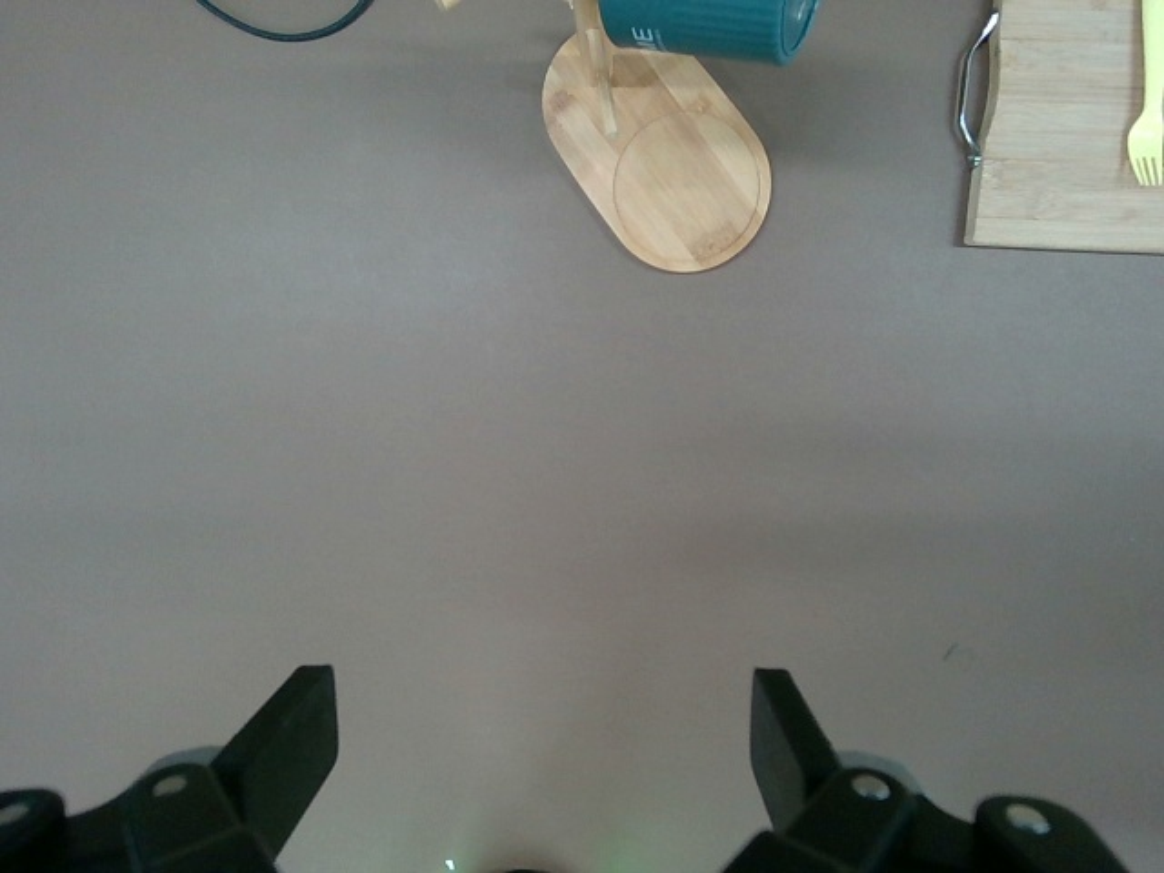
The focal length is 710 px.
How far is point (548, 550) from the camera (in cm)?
63.8
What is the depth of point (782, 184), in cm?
58.3
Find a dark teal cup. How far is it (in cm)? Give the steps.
Pixel: (721, 28)
Opposite edges: (608, 32), (806, 32)
Size in pixels = 806 - 608 = 198 px
Actual size: about 10.6 cm
Distance from the camera = focal length * actual size / size in pixels = 710 * 10.6 / 198 = 38.0 cm
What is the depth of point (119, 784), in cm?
69.2
